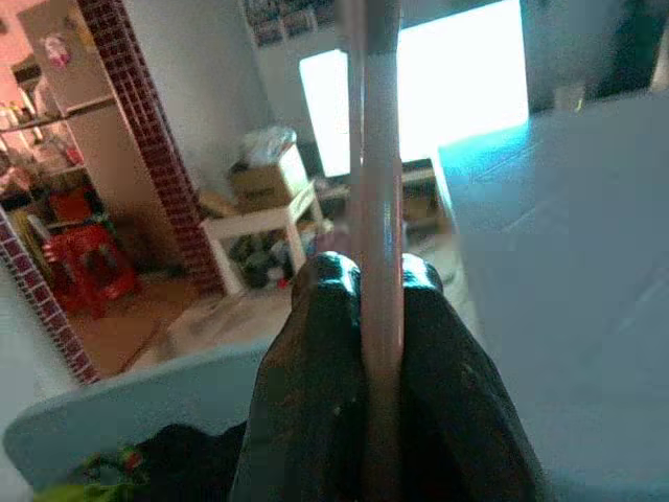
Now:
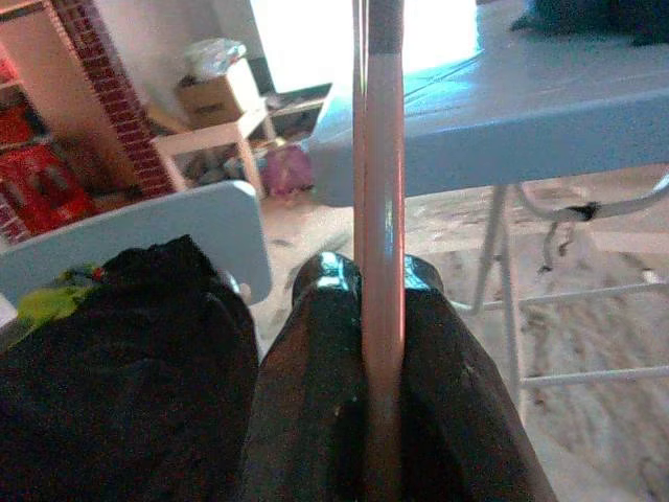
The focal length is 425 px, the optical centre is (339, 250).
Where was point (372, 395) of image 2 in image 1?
on the gripper
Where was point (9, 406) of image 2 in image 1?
out of view
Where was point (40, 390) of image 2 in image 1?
out of view
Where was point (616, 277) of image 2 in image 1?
out of view
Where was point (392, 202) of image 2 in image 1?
moved
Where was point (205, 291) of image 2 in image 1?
out of view
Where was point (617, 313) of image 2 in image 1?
out of view
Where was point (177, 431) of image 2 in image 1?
out of view
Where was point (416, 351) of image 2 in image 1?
on the gripper
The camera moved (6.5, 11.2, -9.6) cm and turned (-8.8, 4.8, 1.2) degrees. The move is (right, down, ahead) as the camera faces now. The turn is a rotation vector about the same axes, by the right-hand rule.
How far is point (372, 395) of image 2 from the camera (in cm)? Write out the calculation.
Match in image 1: it moves with the camera, so can't triangulate
Estimated depth ≈ 6.1 cm
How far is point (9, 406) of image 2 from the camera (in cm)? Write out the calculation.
Match in image 1: out of view, so can't triangulate
Estimated depth ≈ 29.6 cm
